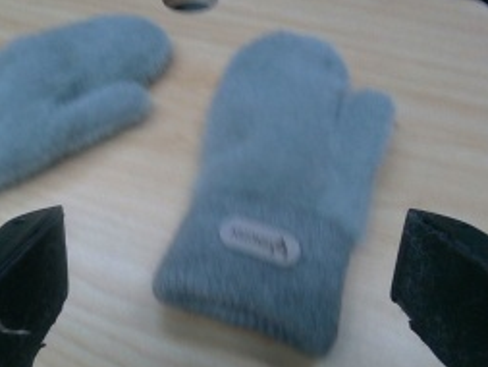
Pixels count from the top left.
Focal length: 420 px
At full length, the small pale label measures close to 38 millimetres.
